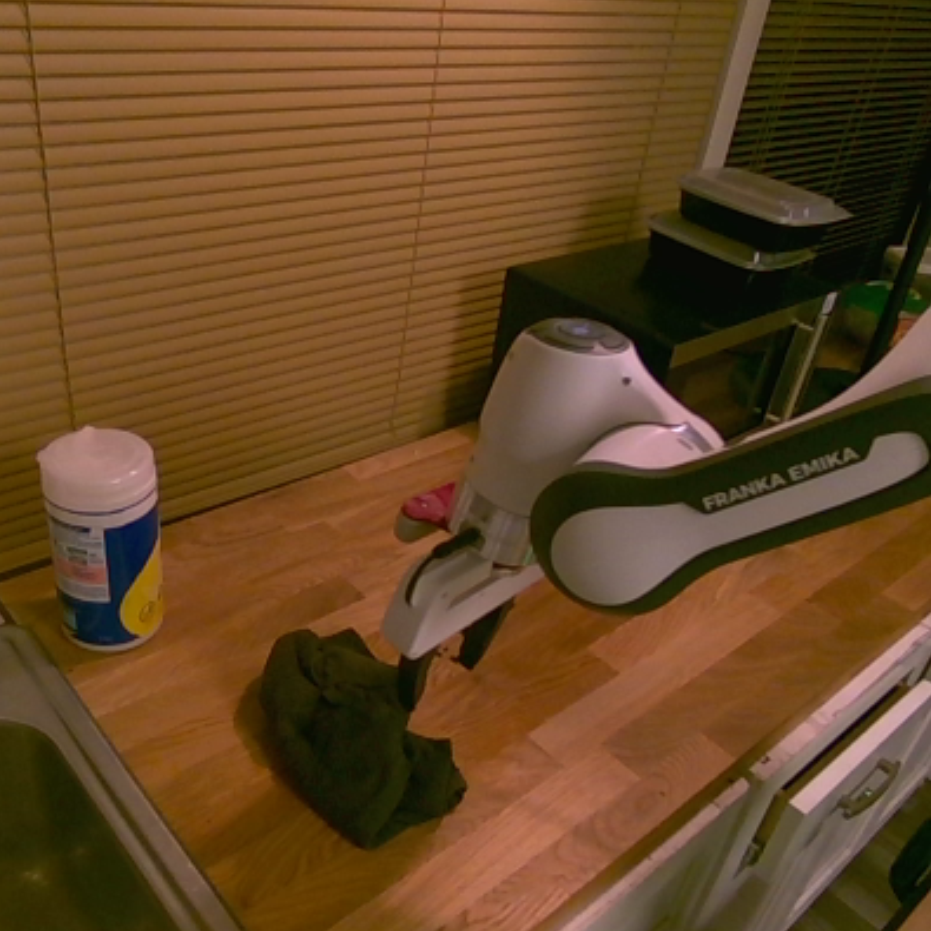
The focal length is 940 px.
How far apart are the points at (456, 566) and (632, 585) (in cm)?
16.3
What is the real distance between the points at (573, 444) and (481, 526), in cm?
9.5
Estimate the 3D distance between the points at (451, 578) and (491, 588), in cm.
7.6
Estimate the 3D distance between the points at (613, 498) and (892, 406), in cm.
14.9
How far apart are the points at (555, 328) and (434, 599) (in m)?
0.208
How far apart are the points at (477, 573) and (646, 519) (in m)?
0.185
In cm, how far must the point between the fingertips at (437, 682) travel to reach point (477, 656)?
4.5
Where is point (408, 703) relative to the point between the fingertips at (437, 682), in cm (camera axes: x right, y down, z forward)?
-2.7, 1.1, -3.9
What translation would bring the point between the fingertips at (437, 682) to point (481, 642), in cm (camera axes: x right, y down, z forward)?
4.0, -3.5, 0.4
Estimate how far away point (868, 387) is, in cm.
50.0
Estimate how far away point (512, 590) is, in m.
0.785
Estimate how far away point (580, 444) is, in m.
0.645
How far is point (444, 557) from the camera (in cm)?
67.6
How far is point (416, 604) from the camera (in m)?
0.687
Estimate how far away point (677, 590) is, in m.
0.557
